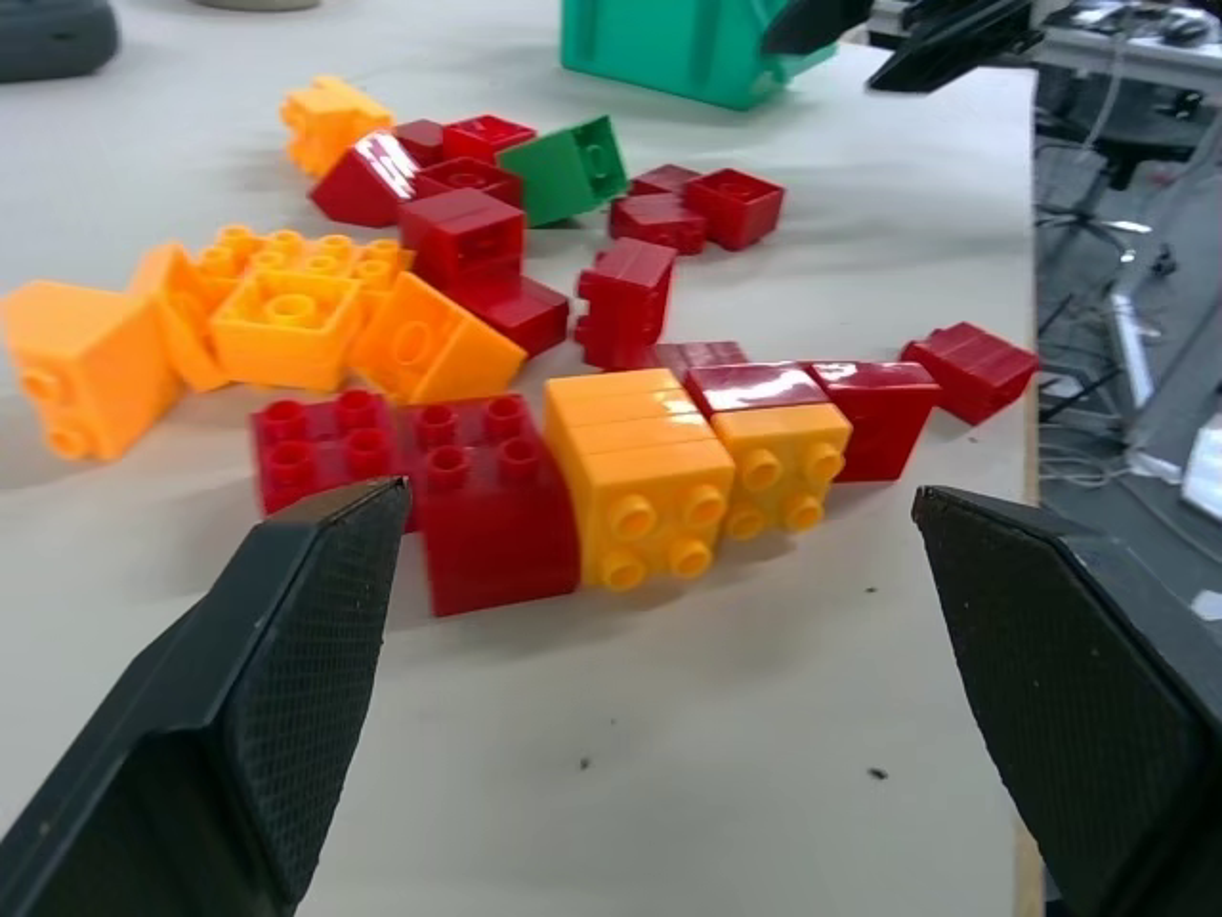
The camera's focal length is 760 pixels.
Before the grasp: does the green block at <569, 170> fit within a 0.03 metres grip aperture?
No
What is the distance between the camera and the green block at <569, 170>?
28.4 centimetres
